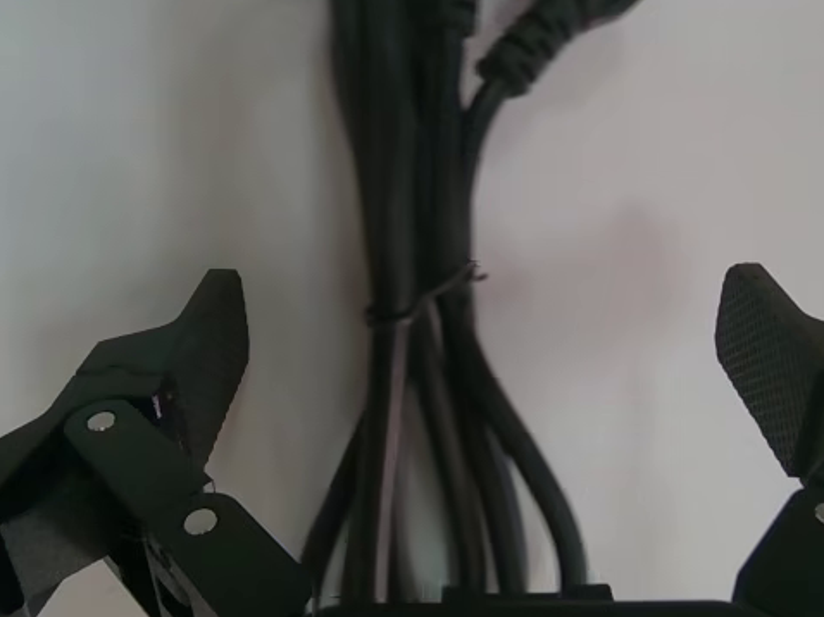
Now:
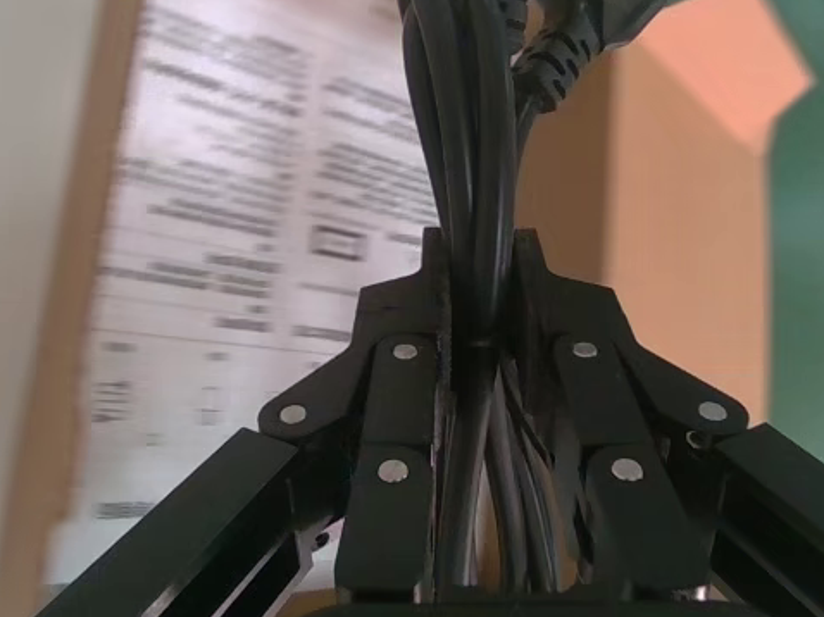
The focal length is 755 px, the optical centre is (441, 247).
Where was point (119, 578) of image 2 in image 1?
on the gripper
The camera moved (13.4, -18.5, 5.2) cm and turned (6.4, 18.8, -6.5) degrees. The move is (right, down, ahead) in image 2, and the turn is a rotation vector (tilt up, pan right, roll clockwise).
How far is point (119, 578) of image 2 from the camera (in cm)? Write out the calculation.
Same point in image 1: it moves with the camera, so can't triangulate
Estimated depth ≈ 7.3 cm
